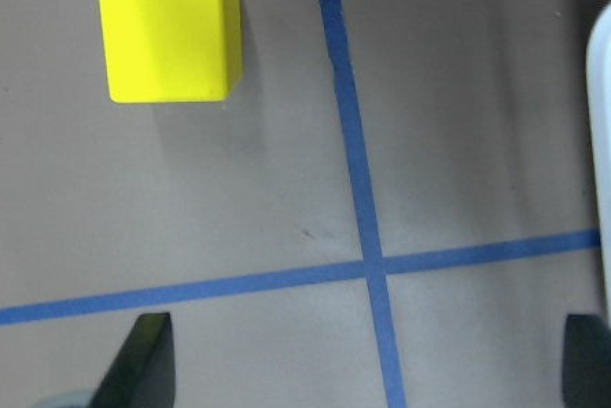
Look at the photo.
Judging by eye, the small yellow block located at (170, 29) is 25.6 centimetres from the camera.
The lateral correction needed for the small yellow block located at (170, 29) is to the left.
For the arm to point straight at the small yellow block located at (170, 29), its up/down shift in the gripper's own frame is 5.3 centimetres up.
